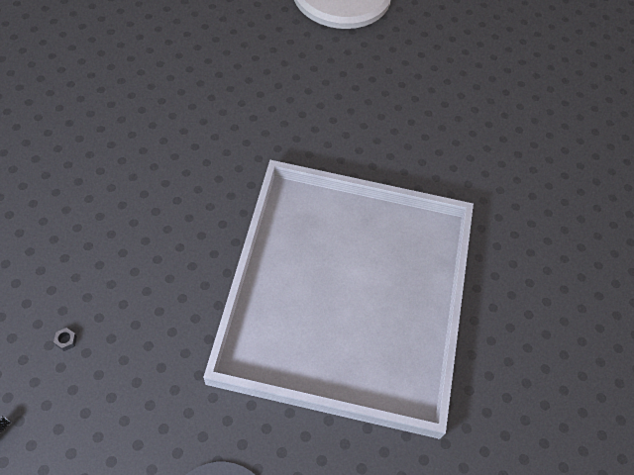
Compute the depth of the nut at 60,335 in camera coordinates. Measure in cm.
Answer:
About 58.9 cm.
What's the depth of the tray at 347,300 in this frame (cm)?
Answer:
Roughly 62.4 cm from the viewpoint.
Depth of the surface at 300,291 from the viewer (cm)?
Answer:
It's about 62.5 cm away.
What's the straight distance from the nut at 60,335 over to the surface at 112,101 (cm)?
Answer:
Looks like 26.3 cm.
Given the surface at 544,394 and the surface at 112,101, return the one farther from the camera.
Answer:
The more distant is the surface at 112,101.
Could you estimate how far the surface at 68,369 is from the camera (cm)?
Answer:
Its depth is about 58.0 cm.
